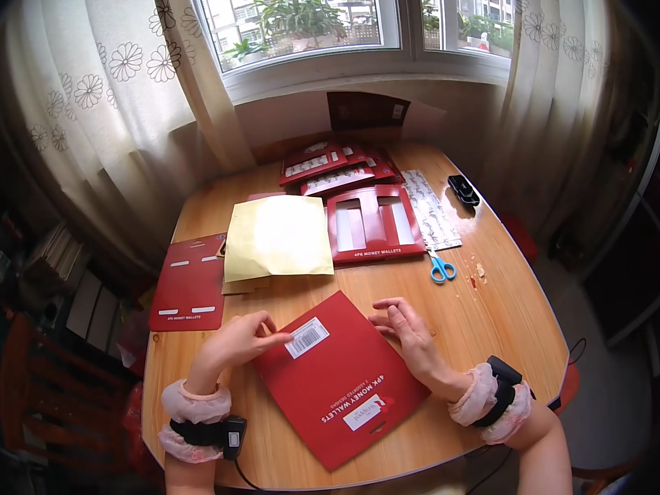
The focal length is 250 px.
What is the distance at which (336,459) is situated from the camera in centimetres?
27.0

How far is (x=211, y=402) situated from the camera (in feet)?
0.835

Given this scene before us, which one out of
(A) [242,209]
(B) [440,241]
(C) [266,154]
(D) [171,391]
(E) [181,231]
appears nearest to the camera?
(D) [171,391]

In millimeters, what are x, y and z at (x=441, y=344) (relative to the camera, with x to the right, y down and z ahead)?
(187, 161, 371)

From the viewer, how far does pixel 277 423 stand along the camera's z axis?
319mm

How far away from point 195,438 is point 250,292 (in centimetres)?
30.4

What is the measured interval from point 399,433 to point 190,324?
43.4cm

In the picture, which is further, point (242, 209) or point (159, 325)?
point (242, 209)

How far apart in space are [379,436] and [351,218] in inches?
17.51

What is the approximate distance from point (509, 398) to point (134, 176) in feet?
3.651

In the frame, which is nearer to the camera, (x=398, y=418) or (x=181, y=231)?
(x=398, y=418)

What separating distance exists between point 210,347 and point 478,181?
3.422 ft

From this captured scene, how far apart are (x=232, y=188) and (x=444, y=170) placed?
2.102 feet

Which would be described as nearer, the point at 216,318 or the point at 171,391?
the point at 171,391

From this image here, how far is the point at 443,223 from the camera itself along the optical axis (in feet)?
1.761

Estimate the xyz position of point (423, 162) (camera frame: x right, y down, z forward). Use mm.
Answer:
(286, -255, 701)

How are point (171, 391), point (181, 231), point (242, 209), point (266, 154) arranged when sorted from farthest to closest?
point (266, 154) > point (181, 231) > point (242, 209) > point (171, 391)

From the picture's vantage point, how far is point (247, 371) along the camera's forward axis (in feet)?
1.219

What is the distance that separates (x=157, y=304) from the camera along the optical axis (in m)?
0.482

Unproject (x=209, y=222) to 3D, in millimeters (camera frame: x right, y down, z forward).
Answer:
(-326, -69, 632)

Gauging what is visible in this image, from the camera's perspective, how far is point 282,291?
478 mm

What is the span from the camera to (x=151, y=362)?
39.1cm

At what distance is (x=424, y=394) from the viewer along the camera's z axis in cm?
32.0
